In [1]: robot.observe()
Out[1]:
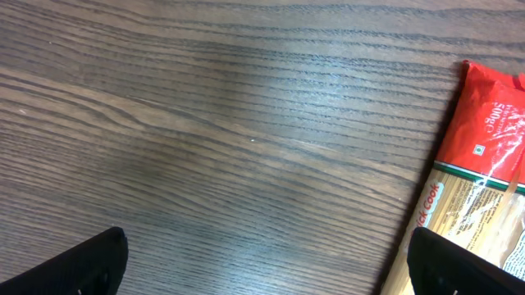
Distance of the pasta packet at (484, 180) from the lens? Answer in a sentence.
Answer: It's about 0.161 metres away.
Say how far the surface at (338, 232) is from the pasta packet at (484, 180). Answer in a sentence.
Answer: I'd say 0.095 metres.
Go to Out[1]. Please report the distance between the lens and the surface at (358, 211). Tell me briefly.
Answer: 0.183 metres.
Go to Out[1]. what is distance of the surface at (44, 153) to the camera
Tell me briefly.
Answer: Maybe 0.171 metres.
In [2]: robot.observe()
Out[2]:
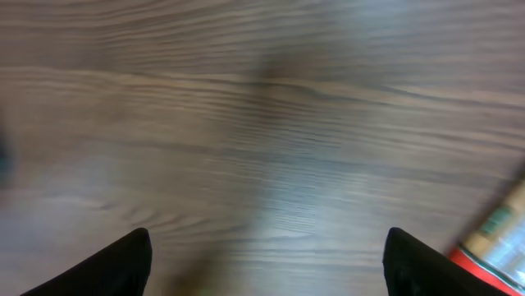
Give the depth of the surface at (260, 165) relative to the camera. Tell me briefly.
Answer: Depth: 0.271 metres.
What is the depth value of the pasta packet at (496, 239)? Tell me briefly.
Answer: Looks like 0.226 metres.
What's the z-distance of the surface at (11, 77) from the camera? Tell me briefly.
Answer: 0.295 metres from the camera.
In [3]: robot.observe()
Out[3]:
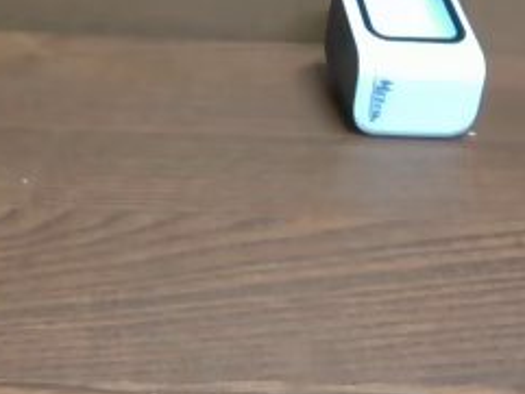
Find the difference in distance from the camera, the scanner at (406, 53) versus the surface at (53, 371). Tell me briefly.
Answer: 0.192 metres behind.
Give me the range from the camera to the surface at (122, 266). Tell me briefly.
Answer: About 0.359 metres.
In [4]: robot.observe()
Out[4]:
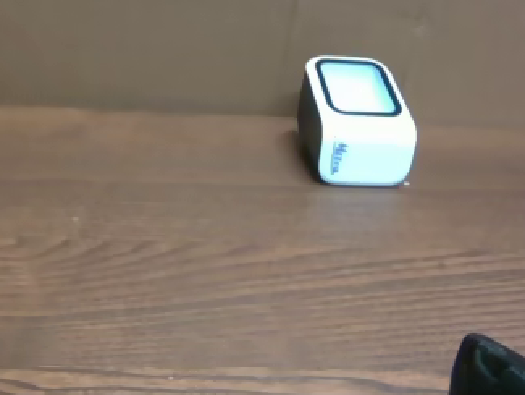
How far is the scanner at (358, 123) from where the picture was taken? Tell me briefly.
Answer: Looks like 0.498 metres.
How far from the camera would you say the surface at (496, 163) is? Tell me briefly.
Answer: Close to 0.612 metres.
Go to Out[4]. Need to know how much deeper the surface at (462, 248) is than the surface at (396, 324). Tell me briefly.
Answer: Just about 0.092 metres.
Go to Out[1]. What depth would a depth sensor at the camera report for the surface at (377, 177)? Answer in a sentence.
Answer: I'd say 0.180 metres.
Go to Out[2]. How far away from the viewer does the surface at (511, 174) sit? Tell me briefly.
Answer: 0.223 metres or so.
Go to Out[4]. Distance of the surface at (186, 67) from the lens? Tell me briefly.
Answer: Maybe 0.599 metres.
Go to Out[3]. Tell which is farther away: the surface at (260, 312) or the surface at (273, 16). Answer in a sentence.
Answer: The surface at (273, 16) is further away.
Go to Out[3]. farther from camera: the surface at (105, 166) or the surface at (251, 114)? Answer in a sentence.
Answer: The surface at (251, 114) is the more distant one.
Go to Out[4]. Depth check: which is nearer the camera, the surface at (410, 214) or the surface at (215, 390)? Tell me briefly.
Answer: The surface at (215, 390).
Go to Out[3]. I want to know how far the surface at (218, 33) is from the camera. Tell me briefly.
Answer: Approximately 0.626 metres.
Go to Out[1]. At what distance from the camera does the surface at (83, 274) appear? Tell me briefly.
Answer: Looks like 0.071 metres.
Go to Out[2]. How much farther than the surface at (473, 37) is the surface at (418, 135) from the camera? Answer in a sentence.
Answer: It's 0.034 metres farther away.
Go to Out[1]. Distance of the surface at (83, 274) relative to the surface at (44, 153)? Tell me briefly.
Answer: Around 0.140 metres, point to point.
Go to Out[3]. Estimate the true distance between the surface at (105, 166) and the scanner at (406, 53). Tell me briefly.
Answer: 0.217 metres or so.
